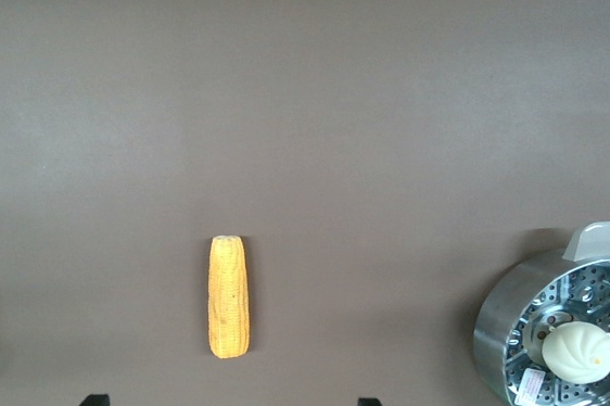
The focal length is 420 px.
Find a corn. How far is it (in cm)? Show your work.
Location: (228, 311)
Edges: (229, 236), (229, 358)
Size in pixels = 358 − 236 = 122 px
True size ≈ 15.3 cm
Distance from the camera = focal length × true size / size in pixels = 420 × 15.3 / 122 = 52.7 cm
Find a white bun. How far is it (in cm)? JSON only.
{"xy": [571, 352], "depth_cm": 52.0}
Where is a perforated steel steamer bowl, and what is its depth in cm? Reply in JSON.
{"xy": [496, 340], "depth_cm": 49.8}
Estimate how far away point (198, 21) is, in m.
0.49
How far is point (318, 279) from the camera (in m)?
0.55
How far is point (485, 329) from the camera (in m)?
0.53
